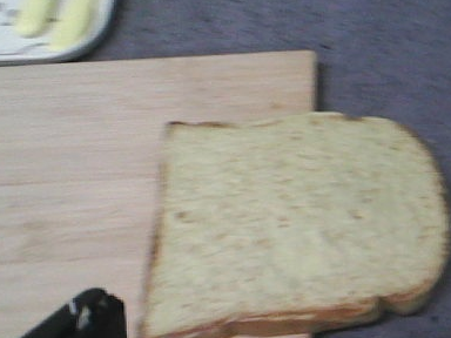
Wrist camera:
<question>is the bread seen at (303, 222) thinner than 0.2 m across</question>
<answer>yes</answer>
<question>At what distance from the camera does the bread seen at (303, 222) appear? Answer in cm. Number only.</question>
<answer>28</answer>
